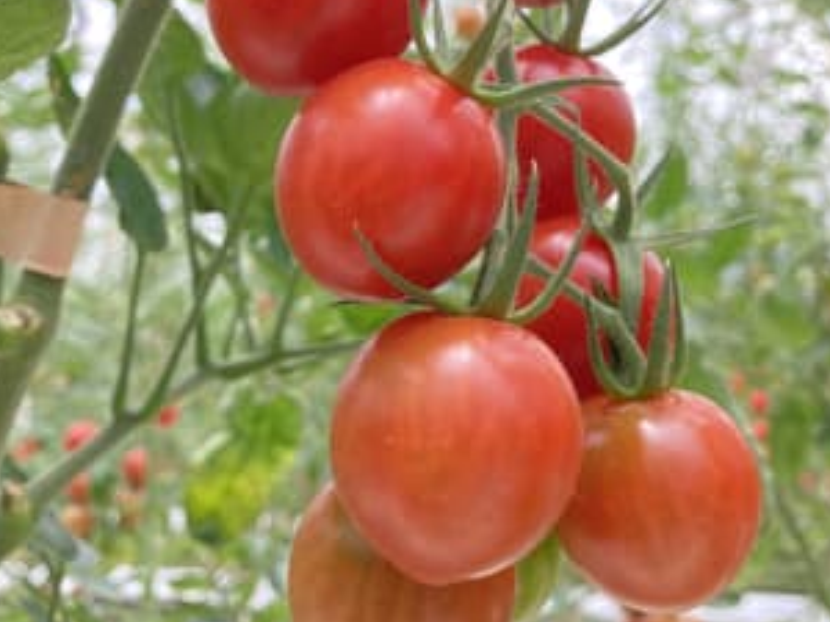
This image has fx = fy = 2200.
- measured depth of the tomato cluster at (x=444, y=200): 10 inches.
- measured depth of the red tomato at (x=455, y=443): 10 inches.
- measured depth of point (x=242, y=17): 11 inches.
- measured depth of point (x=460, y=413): 10 inches.
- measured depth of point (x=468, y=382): 10 inches.
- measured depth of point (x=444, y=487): 10 inches.
